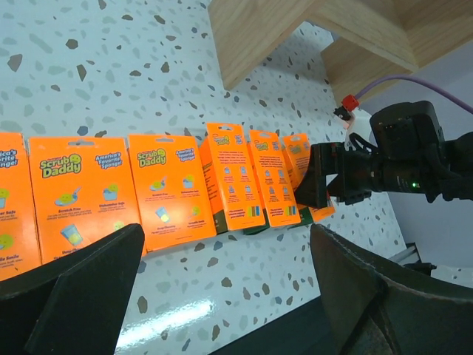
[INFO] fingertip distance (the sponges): 25.1 centimeters.
